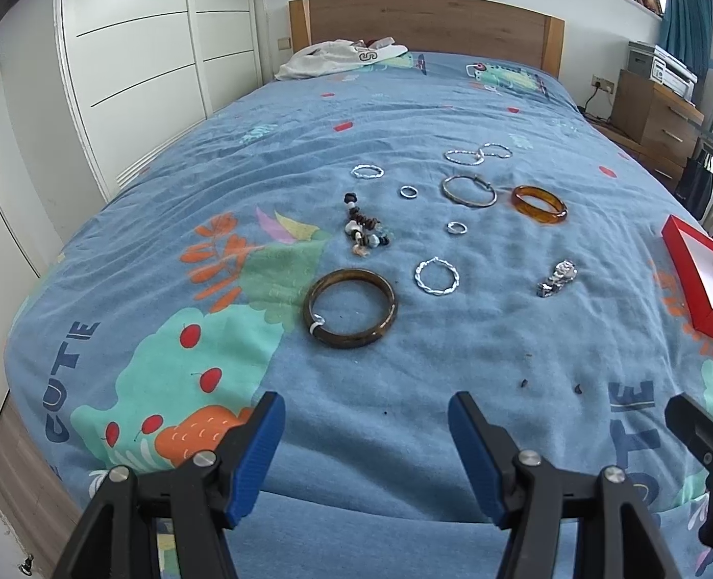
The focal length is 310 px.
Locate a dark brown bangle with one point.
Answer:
(350, 308)

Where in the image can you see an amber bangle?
[538,205]

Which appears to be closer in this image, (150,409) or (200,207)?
(150,409)

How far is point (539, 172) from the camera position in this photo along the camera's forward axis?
406 millimetres

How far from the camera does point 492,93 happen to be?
2.912 ft

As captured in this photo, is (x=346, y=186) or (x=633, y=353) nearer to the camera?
(x=633, y=353)

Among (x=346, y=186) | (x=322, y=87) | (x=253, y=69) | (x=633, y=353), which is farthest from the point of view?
(x=253, y=69)

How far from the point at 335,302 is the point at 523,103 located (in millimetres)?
1066

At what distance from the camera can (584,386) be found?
7.18 inches

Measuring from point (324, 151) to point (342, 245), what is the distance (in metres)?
0.217

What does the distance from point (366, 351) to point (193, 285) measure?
0.187 m

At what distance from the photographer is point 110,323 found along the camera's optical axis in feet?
0.852

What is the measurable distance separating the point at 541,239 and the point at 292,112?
2.061 feet

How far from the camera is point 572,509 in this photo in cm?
5.2

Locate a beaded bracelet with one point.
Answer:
(364, 230)

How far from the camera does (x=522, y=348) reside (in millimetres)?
210

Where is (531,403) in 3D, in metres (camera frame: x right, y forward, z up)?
(0.119, 0.179, -0.076)

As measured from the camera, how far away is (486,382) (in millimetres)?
196

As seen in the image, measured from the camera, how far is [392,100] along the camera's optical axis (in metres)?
0.713

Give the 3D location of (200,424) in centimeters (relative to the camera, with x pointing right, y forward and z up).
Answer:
(-11.1, 18.6, -9.2)
